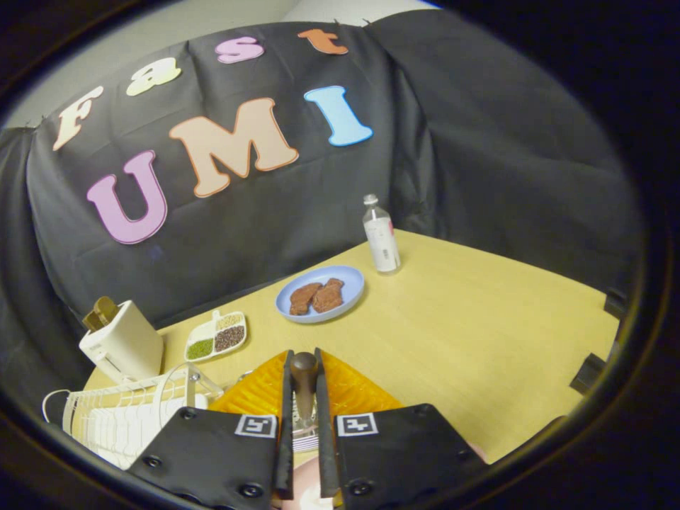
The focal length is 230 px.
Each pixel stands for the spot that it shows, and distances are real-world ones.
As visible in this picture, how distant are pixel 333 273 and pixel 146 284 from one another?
651 millimetres

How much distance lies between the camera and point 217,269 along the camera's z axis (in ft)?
2.31

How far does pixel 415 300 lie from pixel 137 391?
0.61m

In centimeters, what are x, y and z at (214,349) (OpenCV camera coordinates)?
(-24.5, 21.6, 37.5)

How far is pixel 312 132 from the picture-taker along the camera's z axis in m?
0.72

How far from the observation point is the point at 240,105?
57.7 cm

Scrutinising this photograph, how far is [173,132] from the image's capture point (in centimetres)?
50.3

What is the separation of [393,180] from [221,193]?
63.3 centimetres

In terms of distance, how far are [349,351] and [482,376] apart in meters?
0.21

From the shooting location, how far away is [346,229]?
83.7 centimetres

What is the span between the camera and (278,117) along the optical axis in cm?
65.3

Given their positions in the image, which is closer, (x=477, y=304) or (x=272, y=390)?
(x=272, y=390)

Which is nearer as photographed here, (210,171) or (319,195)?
(210,171)

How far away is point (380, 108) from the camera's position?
75.3 centimetres

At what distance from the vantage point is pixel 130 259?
0.55 metres

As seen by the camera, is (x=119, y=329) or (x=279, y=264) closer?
(x=119, y=329)

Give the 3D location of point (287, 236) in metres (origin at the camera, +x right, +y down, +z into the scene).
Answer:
(-0.179, -0.076, 0.786)

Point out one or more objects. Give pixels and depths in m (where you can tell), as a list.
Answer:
- spoon [304,387]
- white toaster [125,348]: 0.249 m
- bottle [382,237]: 0.504 m
- white wire dish rack [121,417]
- blue plate [282,300]: 0.520 m
